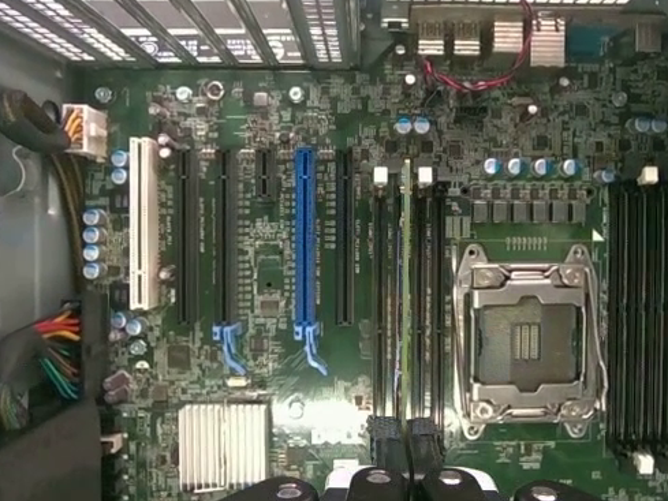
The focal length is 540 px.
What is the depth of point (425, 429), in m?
0.131
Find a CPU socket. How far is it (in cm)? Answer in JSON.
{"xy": [527, 350], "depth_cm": 28.6}
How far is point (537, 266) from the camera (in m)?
0.285
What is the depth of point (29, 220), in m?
0.248
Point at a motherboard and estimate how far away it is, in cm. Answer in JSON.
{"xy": [329, 251], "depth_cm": 28.6}
